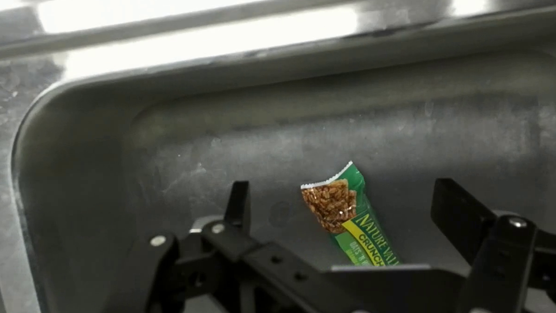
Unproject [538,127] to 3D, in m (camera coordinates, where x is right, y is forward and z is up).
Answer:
(0.202, 0.265, 0.023)

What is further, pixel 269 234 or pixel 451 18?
pixel 269 234

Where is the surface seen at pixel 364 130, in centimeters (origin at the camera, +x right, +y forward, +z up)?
(7.1, 28.0, 2.2)

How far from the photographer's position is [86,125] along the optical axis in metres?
0.22

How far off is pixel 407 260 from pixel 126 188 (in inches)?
9.70

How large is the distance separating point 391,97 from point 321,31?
0.14 m

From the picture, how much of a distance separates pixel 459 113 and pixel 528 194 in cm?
8.6

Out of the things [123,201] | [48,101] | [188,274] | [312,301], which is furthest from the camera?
[123,201]

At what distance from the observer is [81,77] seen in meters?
0.17

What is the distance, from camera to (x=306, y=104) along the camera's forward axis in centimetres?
28.0

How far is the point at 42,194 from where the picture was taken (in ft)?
0.65

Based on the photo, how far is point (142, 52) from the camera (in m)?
0.16

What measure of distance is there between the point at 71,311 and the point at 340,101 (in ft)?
0.77

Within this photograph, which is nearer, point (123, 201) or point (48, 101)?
point (48, 101)

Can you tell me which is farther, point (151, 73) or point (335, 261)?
point (335, 261)

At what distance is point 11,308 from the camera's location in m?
0.19

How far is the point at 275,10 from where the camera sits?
152 mm

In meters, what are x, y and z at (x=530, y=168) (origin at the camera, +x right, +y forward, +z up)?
(0.201, 0.271, -0.009)

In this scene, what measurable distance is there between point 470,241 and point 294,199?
0.577 ft

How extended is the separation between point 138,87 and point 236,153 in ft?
0.36

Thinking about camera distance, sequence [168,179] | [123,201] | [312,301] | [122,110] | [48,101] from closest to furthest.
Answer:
1. [312,301]
2. [48,101]
3. [122,110]
4. [123,201]
5. [168,179]

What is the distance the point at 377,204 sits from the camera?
0.949 ft

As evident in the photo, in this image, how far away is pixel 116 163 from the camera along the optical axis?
271 millimetres
